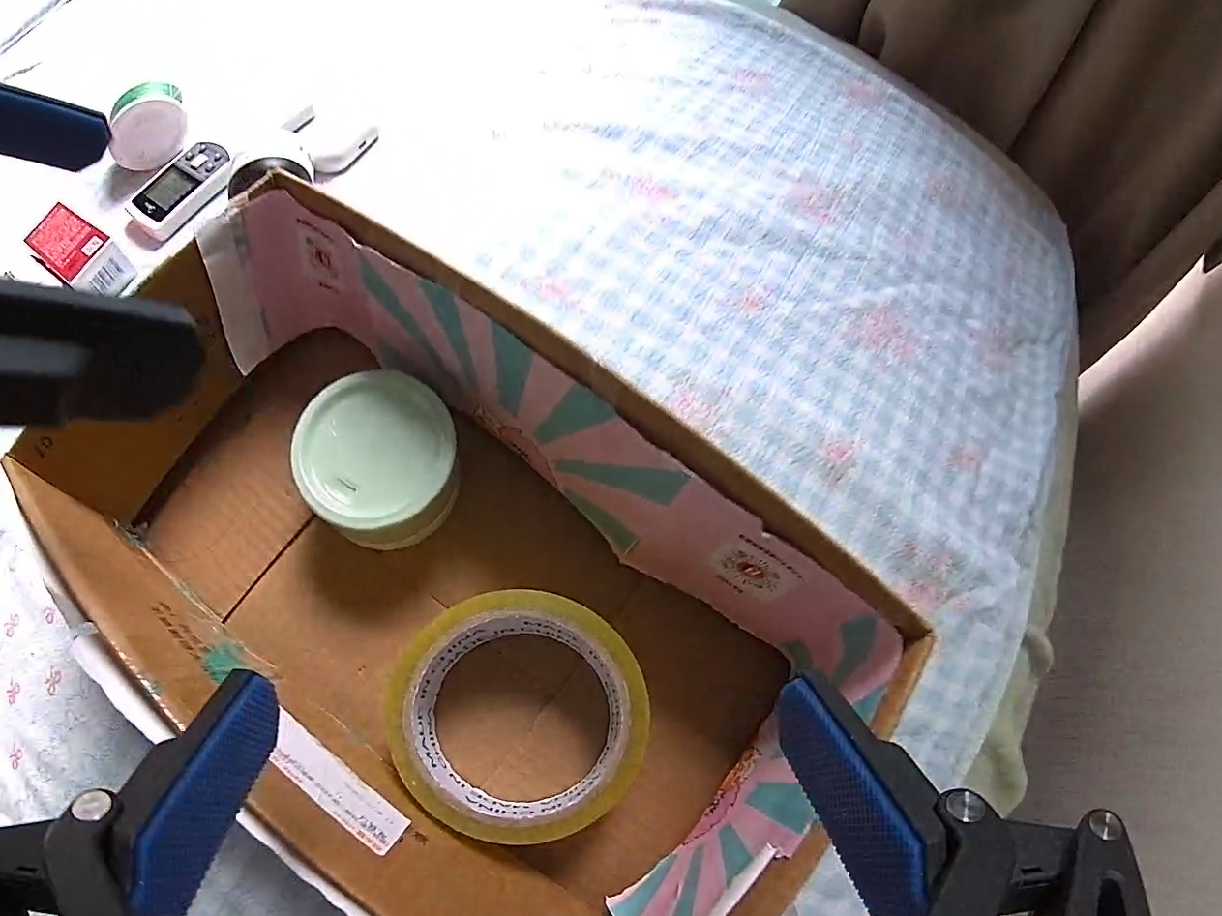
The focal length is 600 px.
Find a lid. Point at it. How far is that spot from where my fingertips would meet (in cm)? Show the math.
Where the fingertips would meet: at (528, 674), depth ≈ 12.9 cm
Lid: at (374, 448), depth ≈ 23.6 cm
Forward = object depth - fingertip depth = 23.6 - 12.9 = 10.7 cm
Right of the fingertips ≈ -6.2 cm
Down from the fingertips ≈ -6.2 cm
Straight-line distance = √(forward² + right² + down²) = √(10.7² + (-6.2)² + (-6.2)²) = 13.8 cm
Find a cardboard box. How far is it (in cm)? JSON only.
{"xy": [223, 562], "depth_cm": 25.9}
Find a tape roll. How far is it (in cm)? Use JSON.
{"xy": [498, 614], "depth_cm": 21.7}
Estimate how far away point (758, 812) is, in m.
0.177
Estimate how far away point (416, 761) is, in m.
0.199
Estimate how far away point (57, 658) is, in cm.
24.1
